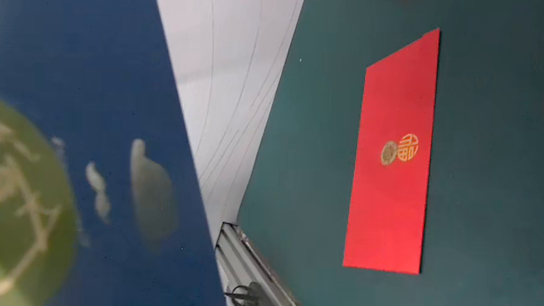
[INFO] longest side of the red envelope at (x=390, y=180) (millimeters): 215
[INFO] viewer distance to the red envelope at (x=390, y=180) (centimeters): 39.9
